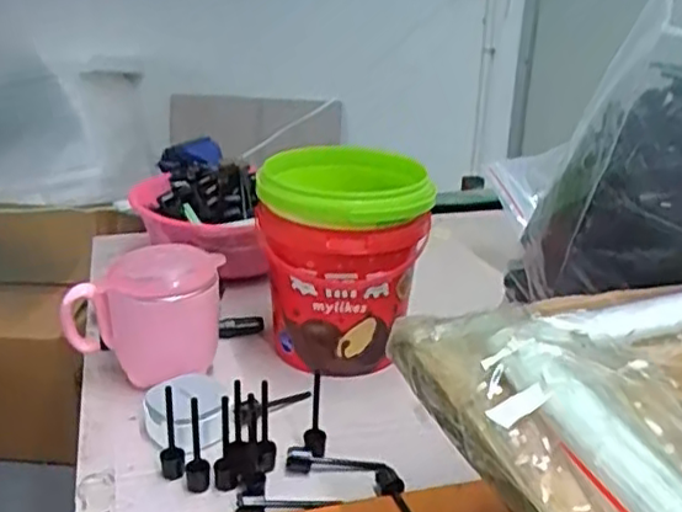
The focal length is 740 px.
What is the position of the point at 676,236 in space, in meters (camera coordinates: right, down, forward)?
(0.195, -0.011, 0.430)

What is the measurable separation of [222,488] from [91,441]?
0.108 metres

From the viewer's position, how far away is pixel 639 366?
0.323 meters

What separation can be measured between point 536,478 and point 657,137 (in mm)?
240

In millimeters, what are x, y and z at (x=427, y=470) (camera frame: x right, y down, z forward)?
(61, 150, 517)

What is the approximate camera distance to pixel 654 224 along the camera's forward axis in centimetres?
43.1

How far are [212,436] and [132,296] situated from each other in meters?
0.109

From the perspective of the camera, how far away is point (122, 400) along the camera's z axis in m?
0.541

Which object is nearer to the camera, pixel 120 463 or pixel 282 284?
pixel 120 463

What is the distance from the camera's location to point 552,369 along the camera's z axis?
307mm

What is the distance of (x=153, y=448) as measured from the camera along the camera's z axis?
48.6 centimetres

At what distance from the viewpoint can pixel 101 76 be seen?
128.4 cm

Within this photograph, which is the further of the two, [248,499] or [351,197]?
[351,197]

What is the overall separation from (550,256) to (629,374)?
19.4 centimetres

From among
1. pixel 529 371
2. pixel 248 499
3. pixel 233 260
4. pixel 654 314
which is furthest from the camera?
pixel 233 260

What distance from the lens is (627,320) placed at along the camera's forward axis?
1.158 feet

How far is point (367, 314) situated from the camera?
553mm

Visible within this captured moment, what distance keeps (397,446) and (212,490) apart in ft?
0.461

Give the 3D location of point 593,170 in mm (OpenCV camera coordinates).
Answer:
(150, -51, 438)

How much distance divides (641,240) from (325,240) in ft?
0.671

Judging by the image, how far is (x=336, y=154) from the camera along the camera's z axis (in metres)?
0.605

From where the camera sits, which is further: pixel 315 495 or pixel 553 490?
pixel 315 495

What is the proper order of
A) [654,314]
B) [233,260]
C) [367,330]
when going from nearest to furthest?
1. [654,314]
2. [367,330]
3. [233,260]
